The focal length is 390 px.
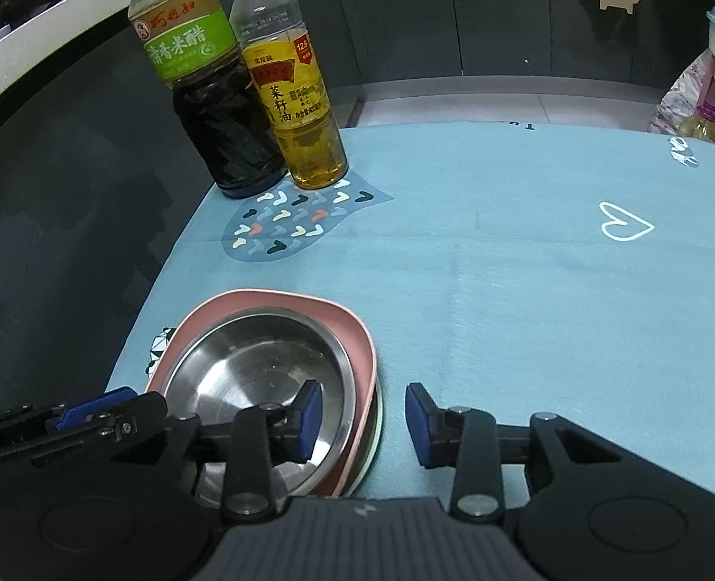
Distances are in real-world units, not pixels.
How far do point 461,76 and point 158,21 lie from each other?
137.4cm

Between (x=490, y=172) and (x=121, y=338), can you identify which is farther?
(x=121, y=338)

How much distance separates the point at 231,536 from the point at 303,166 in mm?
329

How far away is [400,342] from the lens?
9.60 inches

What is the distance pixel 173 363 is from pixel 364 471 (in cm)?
11.5

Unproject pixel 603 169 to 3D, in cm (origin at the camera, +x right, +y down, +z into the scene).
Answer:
(22.3, -11.0, 29.5)

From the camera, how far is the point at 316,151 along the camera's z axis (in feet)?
1.081

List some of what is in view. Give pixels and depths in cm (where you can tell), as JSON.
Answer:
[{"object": "steel bowl", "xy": [258, 361], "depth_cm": 20.2}, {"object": "pink plate", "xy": [305, 304]}]

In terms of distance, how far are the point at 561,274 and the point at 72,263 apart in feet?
1.529

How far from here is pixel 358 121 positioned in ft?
4.706

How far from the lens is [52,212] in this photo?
0.317 metres

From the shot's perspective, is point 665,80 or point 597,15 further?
point 665,80

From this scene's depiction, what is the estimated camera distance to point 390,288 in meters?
0.271

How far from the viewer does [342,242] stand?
0.308 meters

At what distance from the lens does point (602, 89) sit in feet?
3.871

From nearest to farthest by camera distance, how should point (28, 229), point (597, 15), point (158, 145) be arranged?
point (28, 229) → point (158, 145) → point (597, 15)

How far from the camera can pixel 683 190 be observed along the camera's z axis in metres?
0.260

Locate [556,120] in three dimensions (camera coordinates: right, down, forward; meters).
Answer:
(0.716, -0.619, 1.196)
